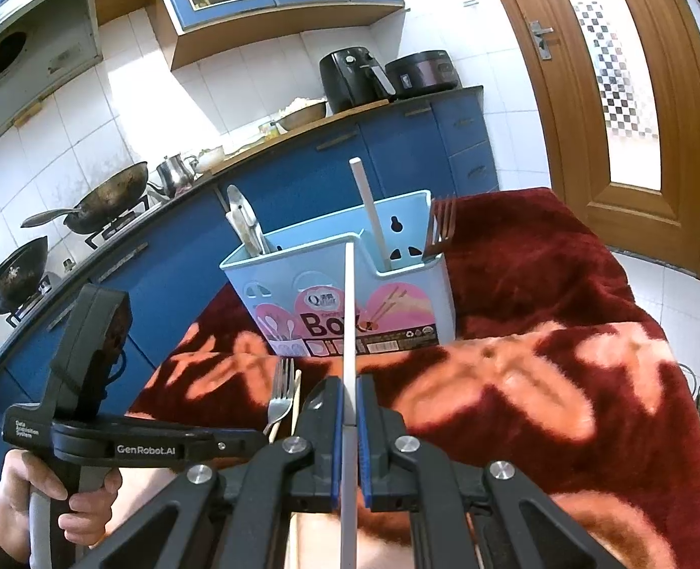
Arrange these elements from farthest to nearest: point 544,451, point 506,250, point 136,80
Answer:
point 136,80, point 506,250, point 544,451

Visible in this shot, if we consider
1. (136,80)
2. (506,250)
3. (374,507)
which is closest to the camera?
(374,507)

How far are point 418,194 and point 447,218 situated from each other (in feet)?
0.21

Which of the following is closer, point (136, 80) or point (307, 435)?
point (307, 435)

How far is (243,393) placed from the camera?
26.8 cm

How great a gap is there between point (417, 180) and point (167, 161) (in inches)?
35.24

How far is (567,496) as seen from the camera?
103 mm

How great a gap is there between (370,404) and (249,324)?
0.33 meters

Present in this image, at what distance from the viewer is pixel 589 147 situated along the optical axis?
905 millimetres

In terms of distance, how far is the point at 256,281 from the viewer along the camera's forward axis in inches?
10.20

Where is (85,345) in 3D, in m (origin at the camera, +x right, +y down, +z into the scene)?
(-0.141, 0.029, 0.118)

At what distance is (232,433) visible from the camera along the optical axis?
18.1 cm

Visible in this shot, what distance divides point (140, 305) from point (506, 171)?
1575 mm

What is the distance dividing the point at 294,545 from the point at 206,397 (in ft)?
0.64

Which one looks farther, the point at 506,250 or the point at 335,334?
the point at 506,250

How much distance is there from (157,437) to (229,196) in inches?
9.68

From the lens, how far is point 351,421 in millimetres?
108

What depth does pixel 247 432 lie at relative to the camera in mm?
188

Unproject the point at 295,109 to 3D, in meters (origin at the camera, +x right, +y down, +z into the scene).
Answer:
(-0.187, -0.613, 0.942)

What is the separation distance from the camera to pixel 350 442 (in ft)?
0.36

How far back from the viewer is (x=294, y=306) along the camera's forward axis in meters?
0.26

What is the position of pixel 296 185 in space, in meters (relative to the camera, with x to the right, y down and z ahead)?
(-0.143, -0.267, 0.791)

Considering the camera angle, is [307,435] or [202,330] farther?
[202,330]
